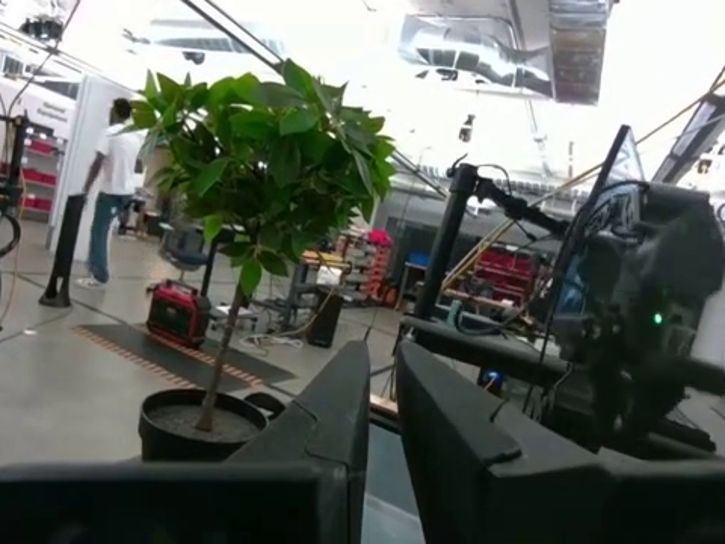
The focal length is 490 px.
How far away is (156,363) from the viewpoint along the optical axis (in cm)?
290.9

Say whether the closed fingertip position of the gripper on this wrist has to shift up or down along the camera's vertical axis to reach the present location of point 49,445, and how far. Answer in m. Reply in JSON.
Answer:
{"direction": "down", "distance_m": 0.669}

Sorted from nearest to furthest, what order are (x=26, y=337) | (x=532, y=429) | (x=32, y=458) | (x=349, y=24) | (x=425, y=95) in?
(x=532, y=429)
(x=32, y=458)
(x=26, y=337)
(x=349, y=24)
(x=425, y=95)

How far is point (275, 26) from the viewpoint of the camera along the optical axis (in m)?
4.229

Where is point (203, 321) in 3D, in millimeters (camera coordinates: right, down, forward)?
(-1183, 364, 3567)

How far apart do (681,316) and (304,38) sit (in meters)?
4.455

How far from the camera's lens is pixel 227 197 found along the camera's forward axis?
0.410 metres

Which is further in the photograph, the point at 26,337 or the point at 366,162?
the point at 26,337

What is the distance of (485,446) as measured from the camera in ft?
0.204

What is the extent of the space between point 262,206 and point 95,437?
6.643 feet

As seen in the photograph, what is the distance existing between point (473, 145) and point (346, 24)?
1.589 metres

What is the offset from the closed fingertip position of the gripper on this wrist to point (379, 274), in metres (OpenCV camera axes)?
(0.159, 0.003, 4.727)

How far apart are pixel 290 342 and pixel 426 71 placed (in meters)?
2.613

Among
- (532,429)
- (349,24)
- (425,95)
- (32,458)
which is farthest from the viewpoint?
(425,95)

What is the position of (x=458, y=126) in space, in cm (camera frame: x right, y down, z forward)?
(89.8, -137.5, 467.3)

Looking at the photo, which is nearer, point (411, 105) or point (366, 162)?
point (366, 162)

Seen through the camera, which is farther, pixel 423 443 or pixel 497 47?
pixel 497 47

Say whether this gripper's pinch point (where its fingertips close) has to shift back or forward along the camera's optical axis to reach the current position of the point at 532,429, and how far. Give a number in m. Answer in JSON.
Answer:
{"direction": "back", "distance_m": 0.042}

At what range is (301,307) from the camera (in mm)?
4496

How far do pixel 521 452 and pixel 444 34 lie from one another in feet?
14.408

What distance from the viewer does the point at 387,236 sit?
4841 millimetres

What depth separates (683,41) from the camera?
3415 mm

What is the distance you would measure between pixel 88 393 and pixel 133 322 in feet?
4.262

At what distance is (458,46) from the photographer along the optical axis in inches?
156.17

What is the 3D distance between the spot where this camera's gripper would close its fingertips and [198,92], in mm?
378

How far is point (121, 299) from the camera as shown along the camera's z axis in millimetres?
4086

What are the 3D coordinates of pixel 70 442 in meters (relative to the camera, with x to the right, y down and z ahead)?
(-1.194, 0.694, 1.922)
